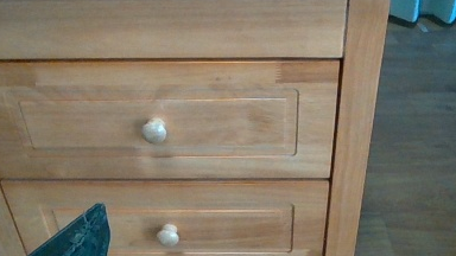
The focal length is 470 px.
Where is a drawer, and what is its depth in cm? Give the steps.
Pixel: (233, 223)
Opposite edges: (17, 224), (324, 225)
Span in the image = √((324 − 17)² + (225 − 224)²) = 307 px
Actual span ≈ 36.8 cm
Depth = focal length × actual span / span in the image = 470 × 36.8 / 307 = 56.3 cm
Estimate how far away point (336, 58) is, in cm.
45.1
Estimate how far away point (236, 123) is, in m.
0.482
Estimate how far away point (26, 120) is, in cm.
48.3
